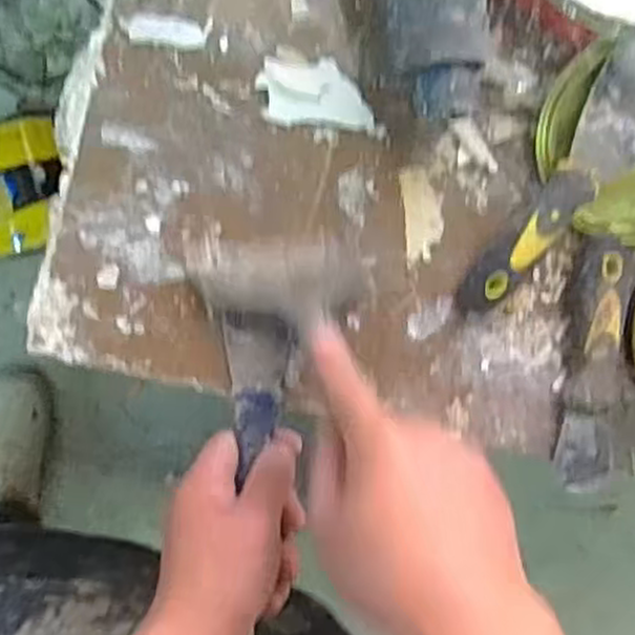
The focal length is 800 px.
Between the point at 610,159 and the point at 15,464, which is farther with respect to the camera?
the point at 15,464

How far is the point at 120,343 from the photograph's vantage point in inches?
18.74

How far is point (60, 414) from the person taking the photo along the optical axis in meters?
1.168

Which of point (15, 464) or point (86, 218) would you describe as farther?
point (15, 464)

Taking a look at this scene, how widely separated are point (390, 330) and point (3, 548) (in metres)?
0.609

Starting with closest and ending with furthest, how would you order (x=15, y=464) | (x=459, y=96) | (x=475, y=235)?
(x=459, y=96) < (x=475, y=235) < (x=15, y=464)

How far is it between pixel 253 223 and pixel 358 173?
2.86 inches

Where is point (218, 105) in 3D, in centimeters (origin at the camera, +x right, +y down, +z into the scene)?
(-5.9, -12.7, 47.8)

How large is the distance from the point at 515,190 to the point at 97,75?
269 mm

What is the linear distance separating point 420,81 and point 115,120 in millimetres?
178

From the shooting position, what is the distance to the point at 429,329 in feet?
1.683

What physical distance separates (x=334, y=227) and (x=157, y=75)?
13.9 cm

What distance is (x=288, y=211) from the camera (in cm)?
49.1

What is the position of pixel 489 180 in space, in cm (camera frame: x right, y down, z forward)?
(11.0, -8.8, 51.3)

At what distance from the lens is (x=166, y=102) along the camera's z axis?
473 mm

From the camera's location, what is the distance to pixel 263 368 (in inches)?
19.38

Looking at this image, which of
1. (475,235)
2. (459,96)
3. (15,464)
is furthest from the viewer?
(15,464)

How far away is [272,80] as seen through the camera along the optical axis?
0.479 meters

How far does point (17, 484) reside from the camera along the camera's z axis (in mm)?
1100

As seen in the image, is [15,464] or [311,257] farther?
[15,464]

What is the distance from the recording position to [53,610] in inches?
27.81

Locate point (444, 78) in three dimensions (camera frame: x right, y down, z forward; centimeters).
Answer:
(7.2, -13.6, 45.2)

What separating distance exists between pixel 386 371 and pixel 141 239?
6.75 inches
